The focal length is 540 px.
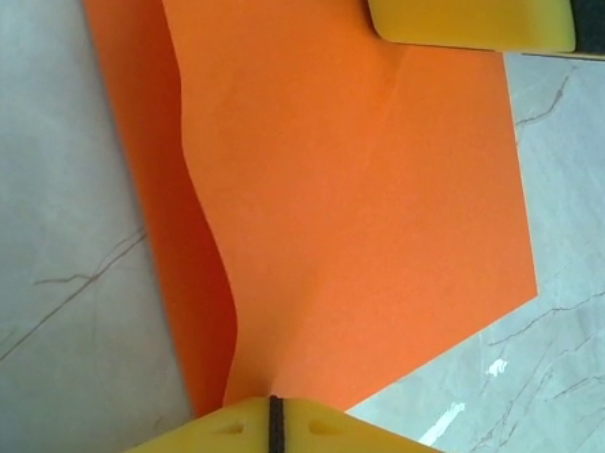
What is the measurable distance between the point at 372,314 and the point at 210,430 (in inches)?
1.73

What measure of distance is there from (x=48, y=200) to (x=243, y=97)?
0.035 meters

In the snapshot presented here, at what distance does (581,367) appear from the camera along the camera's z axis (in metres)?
0.155

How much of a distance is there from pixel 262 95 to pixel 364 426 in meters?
0.056

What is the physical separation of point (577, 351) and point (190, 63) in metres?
0.132

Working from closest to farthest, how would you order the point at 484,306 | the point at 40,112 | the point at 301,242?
the point at 40,112, the point at 301,242, the point at 484,306

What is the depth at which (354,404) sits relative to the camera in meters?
0.107

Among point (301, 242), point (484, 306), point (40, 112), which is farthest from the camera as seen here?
point (484, 306)

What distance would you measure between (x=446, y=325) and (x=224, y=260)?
58 mm

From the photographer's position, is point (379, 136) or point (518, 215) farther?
point (518, 215)

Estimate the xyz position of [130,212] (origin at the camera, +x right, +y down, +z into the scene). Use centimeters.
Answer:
(-2.6, -0.2, 8.0)

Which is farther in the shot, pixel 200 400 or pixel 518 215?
pixel 518 215

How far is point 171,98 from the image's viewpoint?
8.2cm

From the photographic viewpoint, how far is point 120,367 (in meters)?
0.080

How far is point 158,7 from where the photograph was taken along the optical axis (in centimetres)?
8.0

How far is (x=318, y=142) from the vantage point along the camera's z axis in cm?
9.9

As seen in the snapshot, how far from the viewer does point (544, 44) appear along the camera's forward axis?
0.076m

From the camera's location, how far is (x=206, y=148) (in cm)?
8.6

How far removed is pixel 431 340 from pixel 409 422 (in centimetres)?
1.8

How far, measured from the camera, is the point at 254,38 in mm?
90

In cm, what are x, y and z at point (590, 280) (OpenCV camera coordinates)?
(8.2, 1.5, 15.6)

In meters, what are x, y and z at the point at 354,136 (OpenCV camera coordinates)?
(0.010, -0.017, 0.103)

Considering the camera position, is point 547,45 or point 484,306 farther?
point 484,306
